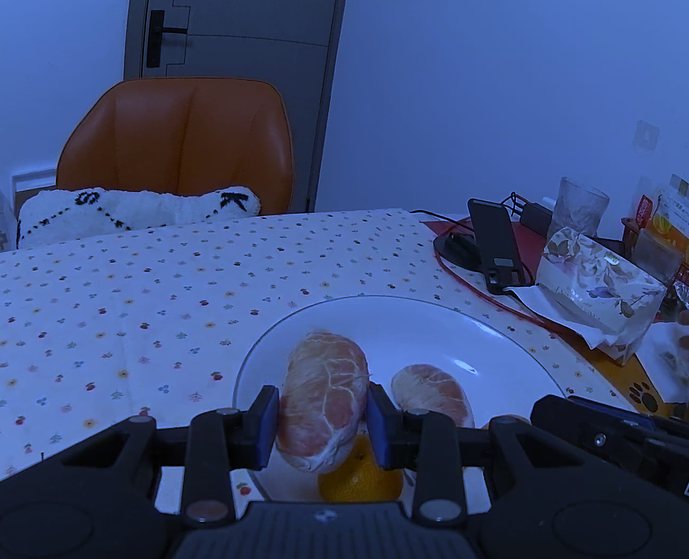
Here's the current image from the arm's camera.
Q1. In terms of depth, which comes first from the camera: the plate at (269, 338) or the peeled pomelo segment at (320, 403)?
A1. peeled pomelo segment

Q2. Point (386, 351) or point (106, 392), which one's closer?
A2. point (106, 392)

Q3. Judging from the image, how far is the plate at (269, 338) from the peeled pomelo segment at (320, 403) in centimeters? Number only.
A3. 10.3

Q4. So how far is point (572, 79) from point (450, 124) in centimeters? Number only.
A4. 42.7

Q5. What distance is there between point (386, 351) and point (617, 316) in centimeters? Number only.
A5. 23.9

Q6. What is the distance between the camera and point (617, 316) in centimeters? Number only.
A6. 31.9

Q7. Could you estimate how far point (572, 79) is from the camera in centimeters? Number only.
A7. 72.4

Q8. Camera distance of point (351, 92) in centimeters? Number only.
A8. 150.9

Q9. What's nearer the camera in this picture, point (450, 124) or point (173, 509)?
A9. point (173, 509)

